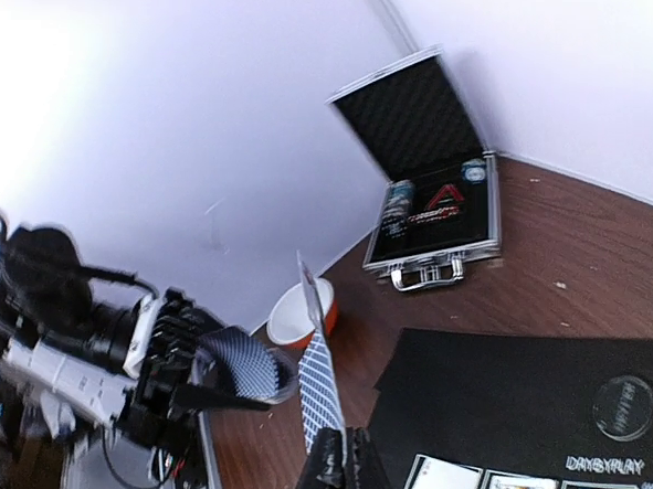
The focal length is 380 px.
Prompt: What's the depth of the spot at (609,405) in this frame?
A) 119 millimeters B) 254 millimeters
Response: B)

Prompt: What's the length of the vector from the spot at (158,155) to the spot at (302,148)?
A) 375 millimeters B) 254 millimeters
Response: B)

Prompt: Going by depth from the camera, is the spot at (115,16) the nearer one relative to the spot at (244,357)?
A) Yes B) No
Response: B)

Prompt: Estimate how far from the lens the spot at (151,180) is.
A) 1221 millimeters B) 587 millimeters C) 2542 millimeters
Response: B)

